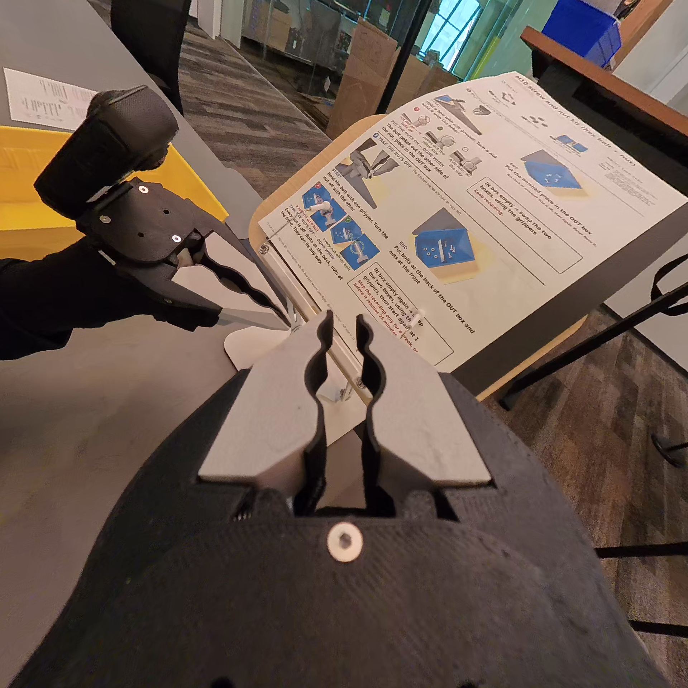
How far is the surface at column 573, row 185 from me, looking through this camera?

304 mm

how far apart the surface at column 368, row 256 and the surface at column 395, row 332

92 mm

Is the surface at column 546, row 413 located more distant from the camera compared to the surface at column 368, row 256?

yep

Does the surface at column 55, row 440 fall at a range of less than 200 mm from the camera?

nope

